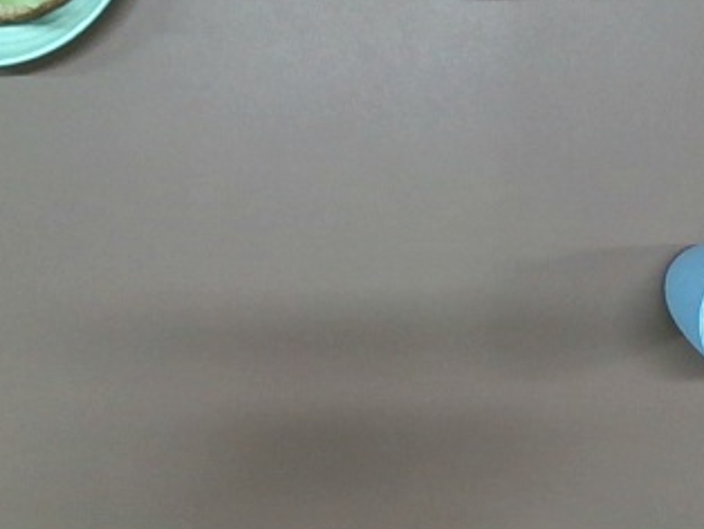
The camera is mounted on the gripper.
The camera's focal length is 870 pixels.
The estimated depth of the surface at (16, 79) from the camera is 54.8cm.
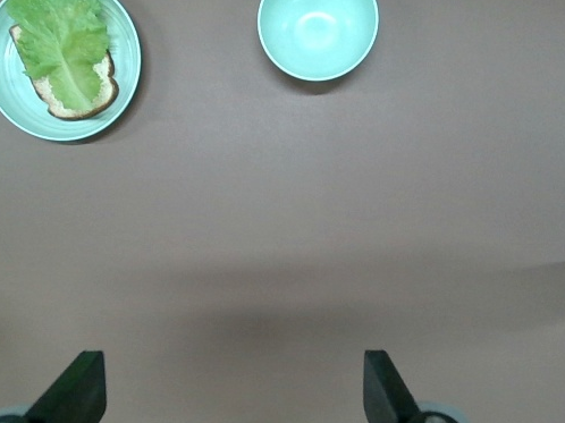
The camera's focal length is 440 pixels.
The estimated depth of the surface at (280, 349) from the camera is 57.7cm.
